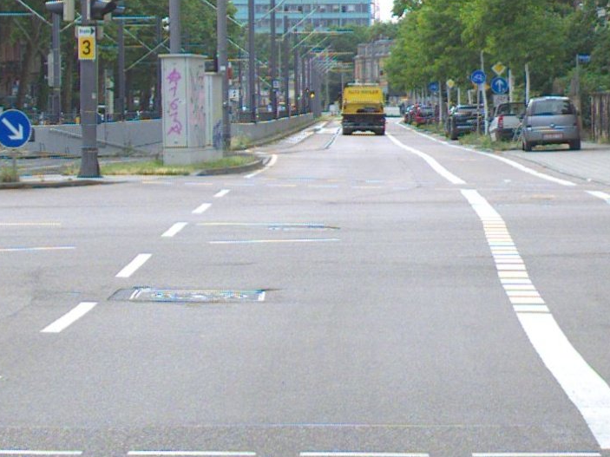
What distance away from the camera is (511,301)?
2252cm

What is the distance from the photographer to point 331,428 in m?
13.5

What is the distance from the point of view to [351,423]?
13.6 m

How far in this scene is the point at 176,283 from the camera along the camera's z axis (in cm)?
2355

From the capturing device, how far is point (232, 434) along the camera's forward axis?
13.2m

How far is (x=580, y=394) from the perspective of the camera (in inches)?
597

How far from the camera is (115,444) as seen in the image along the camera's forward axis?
41.7 ft

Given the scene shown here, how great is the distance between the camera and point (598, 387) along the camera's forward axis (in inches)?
616
